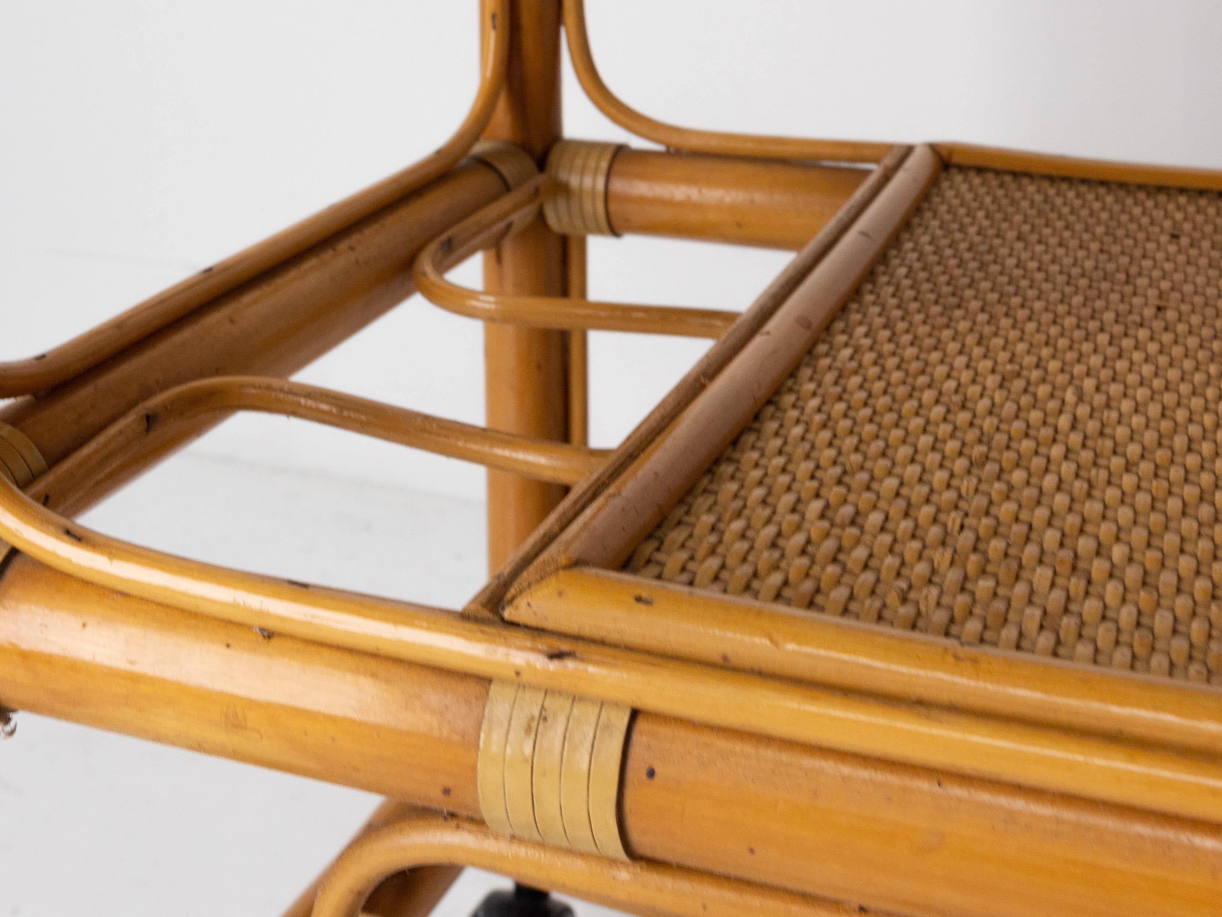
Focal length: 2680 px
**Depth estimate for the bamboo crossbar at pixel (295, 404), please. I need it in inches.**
Around 28.6 in

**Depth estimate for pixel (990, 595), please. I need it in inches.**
Around 23.6 in

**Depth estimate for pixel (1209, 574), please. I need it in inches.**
Around 24.1 in

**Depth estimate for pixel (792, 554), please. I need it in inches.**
Around 24.2 in

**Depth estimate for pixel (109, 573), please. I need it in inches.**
Around 24.3 in

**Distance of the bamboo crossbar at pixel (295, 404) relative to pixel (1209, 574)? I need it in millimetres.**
Around 254 mm

